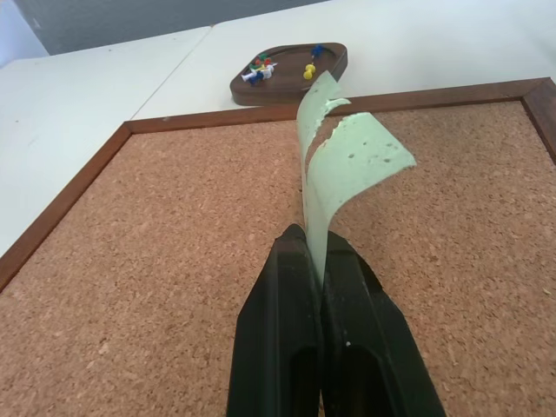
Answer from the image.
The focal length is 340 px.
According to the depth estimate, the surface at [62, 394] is 5 inches from the camera.
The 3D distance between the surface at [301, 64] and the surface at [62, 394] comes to 11 inches.
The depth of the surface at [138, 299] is 6 inches.
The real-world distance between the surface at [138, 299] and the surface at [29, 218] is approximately 5 inches.
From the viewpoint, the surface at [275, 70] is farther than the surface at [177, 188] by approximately 4 inches.
